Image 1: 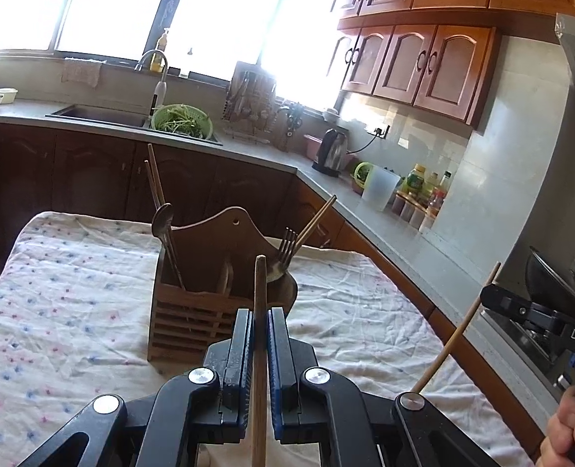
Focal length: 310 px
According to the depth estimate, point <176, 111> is 137.9 centimeters from the camera.
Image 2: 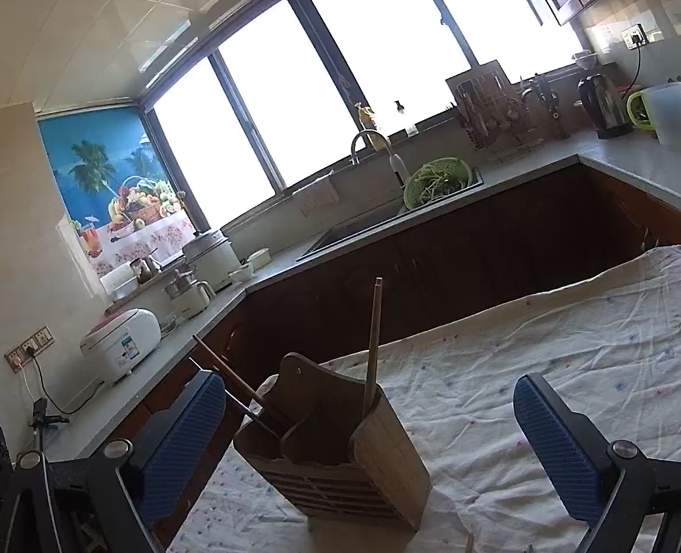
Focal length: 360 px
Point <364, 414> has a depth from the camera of 27.1 centimeters.
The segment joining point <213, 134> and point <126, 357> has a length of 155.9 centimeters.
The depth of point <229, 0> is 157.3 centimeters.
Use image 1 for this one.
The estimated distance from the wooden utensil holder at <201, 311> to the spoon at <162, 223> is 9.7 centimeters.
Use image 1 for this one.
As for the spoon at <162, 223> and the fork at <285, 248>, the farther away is the fork.
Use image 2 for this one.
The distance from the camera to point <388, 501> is 25.3 centimeters.
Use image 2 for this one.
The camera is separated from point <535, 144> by 127.4 centimeters.
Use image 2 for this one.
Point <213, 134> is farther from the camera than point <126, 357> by 95.4 centimeters.
